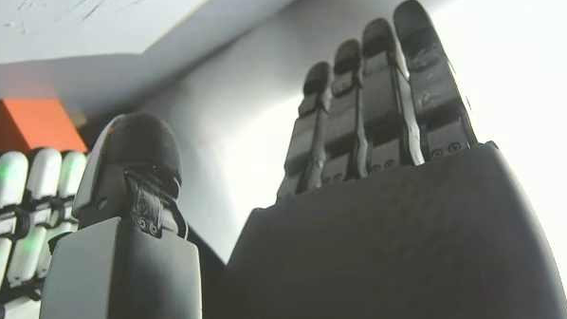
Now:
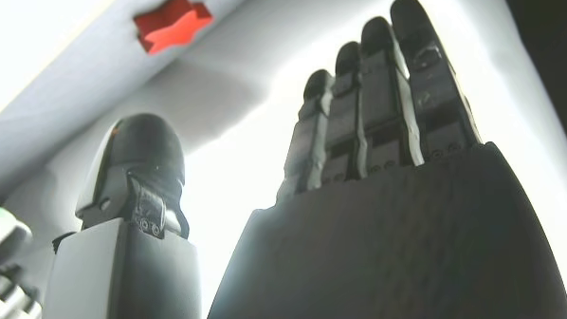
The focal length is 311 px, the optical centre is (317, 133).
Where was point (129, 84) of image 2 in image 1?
[277, 4]
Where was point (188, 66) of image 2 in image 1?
out of view
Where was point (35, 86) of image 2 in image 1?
out of view
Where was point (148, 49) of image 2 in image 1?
out of view
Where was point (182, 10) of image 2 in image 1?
out of view
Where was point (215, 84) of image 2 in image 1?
[356, 10]
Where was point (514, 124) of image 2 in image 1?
out of view
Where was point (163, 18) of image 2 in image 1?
out of view
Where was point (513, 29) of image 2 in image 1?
out of view
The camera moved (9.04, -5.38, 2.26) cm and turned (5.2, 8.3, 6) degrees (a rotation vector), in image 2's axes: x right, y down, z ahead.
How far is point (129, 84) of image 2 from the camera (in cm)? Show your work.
In image 1: (277, 4)
Lens distortion: small
With the camera's turn undone = (277, 4) rotated by (-5.2, -8.3, -6) degrees = (220, 40)
Shift in x = 220 - 129 = 91 px
Pixels from centre = 220 - 317 = -97 px
Depth = (focal length * move right - pixels from centre * move ahead) / shift = (311 * 9.04 - (-97) * 2.26) / 91 = (2811.44 - (-219.22)) / 91 = 3030.66 / 91 = 33.3 cm
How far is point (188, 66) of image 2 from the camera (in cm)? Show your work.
In image 1: out of view, so can't triangulate
Estimated depth: about 34.4 cm
